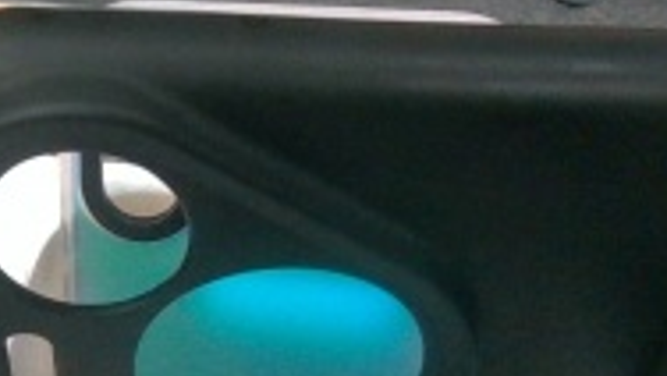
lens-to-point at (264, 150) distance (centimeters) = 6.7
distance camera to the point at (108, 108) (centimeters) = 6.3
range the point at (441, 97) to the point at (264, 150) (centimeters) = 1.6
the point at (108, 108) → the point at (402, 179) length (centimeters) = 2.7
the point at (441, 97) z-depth (centimeters) = 6.8
the point at (402, 179) z-depth (centimeters) = 7.1
the point at (548, 118) camera distance (centimeters) = 7.0
the point at (260, 47) observed depth (centimeters) = 6.6
